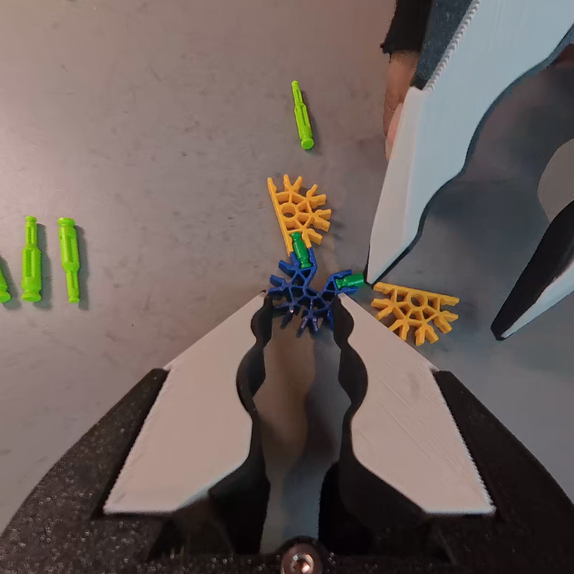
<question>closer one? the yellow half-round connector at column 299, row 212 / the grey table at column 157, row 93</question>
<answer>The yellow half-round connector</answer>
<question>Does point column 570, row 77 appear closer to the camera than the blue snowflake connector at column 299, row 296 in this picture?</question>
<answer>No</answer>
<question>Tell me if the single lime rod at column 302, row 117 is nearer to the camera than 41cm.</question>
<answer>Yes</answer>
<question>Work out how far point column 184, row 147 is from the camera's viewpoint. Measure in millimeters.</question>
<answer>187mm</answer>
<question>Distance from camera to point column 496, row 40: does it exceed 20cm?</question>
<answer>No</answer>
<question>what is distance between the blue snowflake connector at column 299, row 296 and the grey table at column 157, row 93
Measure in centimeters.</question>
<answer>12.5cm</answer>
